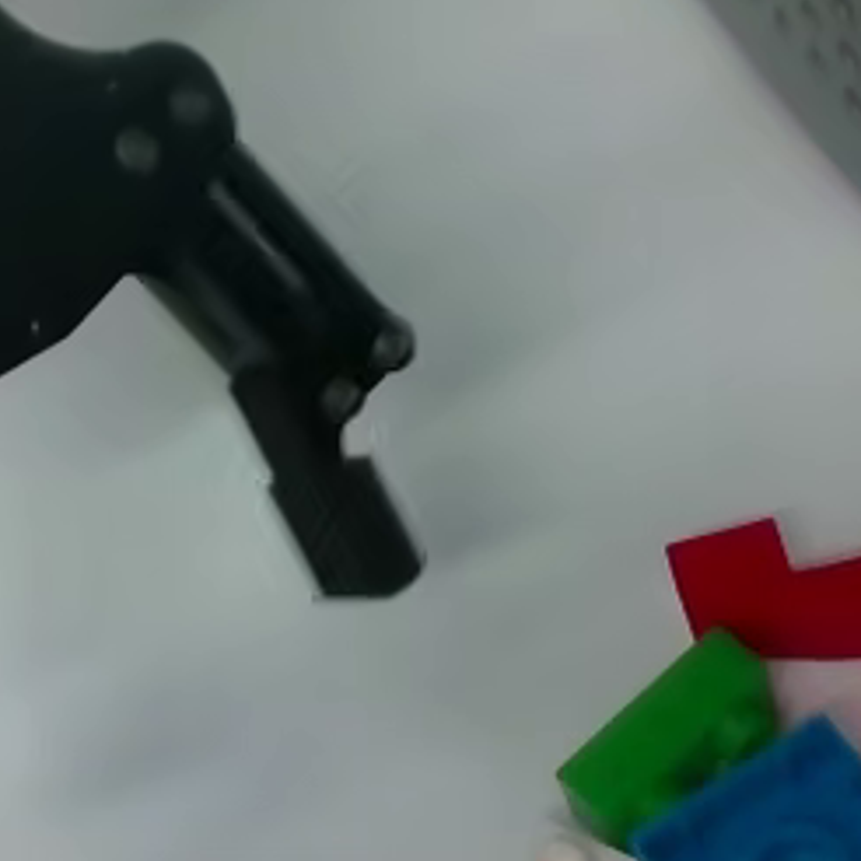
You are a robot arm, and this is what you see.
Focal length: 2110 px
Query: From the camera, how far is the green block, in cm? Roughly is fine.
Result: 29 cm
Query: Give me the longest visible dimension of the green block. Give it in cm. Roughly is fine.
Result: 3 cm
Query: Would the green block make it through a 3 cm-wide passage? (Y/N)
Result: Y
